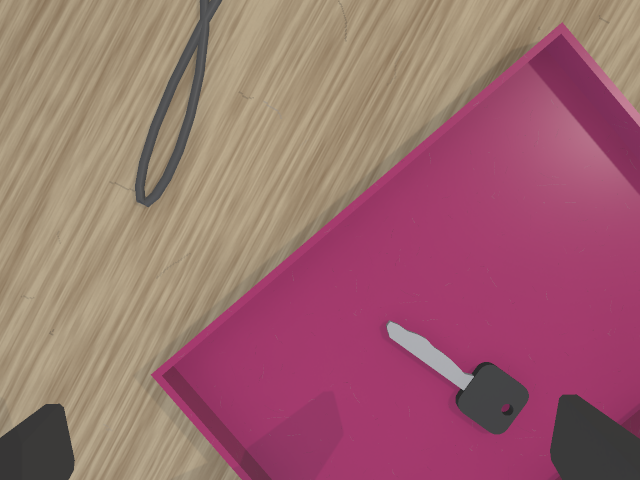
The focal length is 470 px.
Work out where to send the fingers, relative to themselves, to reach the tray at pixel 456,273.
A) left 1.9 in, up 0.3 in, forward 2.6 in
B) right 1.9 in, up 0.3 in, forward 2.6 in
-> B
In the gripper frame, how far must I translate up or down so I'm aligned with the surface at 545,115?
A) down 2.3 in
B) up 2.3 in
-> B
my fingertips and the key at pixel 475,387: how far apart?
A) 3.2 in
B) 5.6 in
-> A
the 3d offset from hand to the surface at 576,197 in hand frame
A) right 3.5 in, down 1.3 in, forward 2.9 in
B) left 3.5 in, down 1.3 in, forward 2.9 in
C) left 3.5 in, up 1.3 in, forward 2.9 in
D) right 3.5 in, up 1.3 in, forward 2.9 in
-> D
